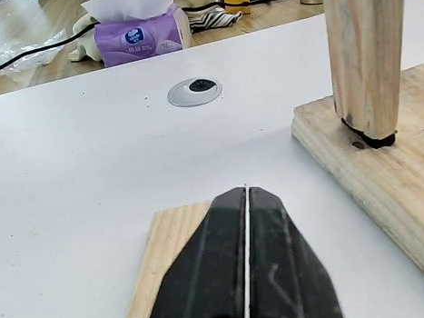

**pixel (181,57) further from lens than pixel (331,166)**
Yes.

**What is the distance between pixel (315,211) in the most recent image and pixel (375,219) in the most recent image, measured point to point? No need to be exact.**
3 centimeters.

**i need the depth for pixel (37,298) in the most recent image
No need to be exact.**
16 centimeters.

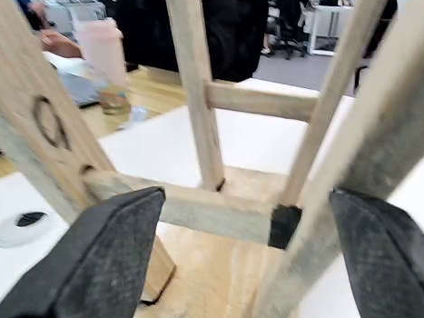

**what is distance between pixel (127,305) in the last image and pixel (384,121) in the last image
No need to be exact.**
9 centimeters.

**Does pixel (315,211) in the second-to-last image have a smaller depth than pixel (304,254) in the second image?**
No.

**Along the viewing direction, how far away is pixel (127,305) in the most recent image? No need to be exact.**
7 centimeters.

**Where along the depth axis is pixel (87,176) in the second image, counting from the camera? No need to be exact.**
14 centimeters.

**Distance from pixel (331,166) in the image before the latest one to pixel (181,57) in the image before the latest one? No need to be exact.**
27 centimeters.

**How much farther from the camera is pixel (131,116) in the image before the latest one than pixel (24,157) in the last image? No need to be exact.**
16 centimeters.

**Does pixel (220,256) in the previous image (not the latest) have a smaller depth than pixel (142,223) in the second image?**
Yes.

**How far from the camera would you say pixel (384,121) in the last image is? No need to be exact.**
7 centimeters.

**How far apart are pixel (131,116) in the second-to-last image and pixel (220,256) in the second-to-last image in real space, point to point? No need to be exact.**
25 centimeters.

